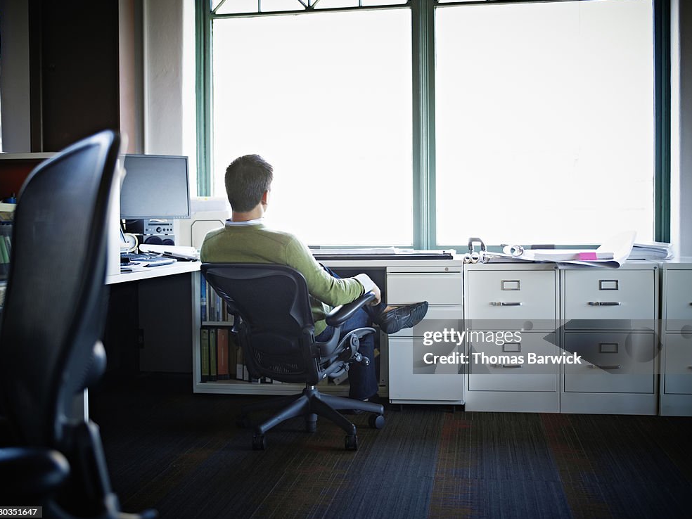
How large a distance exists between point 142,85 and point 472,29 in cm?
193

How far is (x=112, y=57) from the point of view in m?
3.52

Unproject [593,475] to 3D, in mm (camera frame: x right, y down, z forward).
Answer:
(861, 751, 2221)

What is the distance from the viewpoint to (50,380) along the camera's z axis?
2.69 ft

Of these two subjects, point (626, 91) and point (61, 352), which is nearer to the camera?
point (61, 352)

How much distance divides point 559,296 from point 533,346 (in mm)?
263

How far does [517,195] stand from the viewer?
357cm

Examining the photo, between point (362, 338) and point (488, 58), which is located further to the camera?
point (488, 58)

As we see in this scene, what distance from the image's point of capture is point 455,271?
3.00 m

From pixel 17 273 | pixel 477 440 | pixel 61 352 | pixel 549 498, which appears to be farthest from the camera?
pixel 477 440

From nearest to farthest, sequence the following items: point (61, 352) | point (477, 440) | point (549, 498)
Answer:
point (61, 352) → point (549, 498) → point (477, 440)

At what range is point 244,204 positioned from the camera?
2.44 metres

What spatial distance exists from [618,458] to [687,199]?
1.59 metres

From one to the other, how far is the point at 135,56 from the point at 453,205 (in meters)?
2.04

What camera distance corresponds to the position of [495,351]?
9.84 feet

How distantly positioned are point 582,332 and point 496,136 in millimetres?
1233

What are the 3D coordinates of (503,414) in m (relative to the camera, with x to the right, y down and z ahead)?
(0.74, 0.73, 2.98)

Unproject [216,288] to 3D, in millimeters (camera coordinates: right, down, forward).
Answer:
(-501, 113, 2463)

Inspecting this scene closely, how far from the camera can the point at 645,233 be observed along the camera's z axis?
11.5 feet

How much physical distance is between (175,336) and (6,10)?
7.07 ft

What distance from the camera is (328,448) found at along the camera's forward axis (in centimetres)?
253

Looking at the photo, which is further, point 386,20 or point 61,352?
point 386,20

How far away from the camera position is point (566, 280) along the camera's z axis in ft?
9.71
